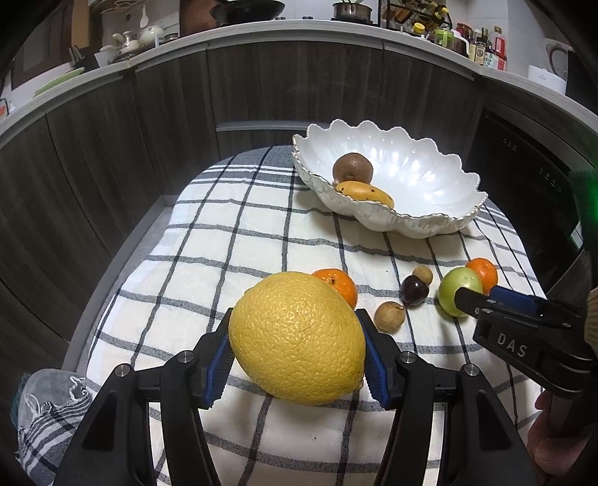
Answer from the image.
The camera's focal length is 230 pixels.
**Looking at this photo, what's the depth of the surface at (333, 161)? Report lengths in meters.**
It's about 0.358 m away.

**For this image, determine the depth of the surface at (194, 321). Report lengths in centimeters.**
I'd say 18.4 cm.

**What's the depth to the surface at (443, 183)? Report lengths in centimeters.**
It's about 31.3 cm away.

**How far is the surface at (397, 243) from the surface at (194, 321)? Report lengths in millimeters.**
They're about 235 mm apart.

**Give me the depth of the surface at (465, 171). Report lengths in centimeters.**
That's 68.6 cm.

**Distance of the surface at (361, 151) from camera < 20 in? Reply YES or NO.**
YES

